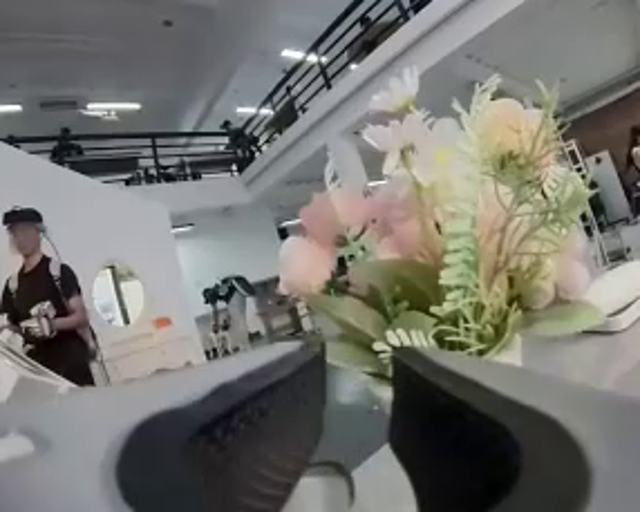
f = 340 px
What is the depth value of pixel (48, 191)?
The estimated depth of pixel (48, 191) from the camera is 2.82m.
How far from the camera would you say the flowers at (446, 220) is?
The camera's distance to the flowers at (446, 220) comes out to 0.13m.
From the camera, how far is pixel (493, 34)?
Seen from the camera, pixel (493, 34) lies at a depth of 2.25m.
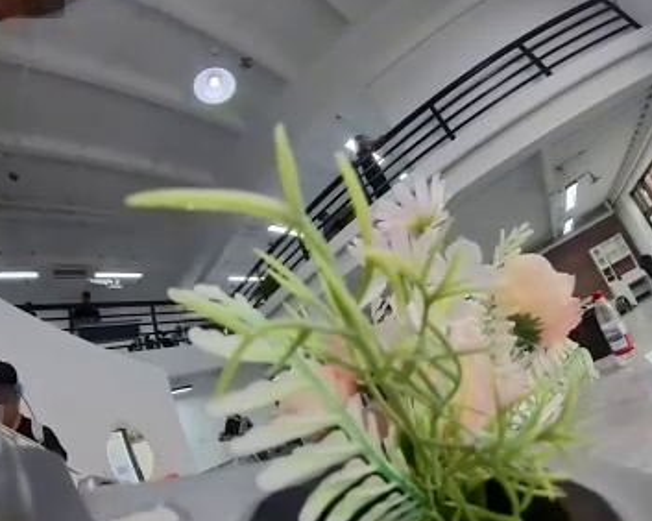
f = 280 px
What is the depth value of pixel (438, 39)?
The estimated depth of pixel (438, 39) from the camera is 3.32m.
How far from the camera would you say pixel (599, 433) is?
The camera's distance to pixel (599, 433) comes out to 0.28m.
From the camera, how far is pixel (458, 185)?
Seen from the camera, pixel (458, 185) lies at a depth of 2.62m.
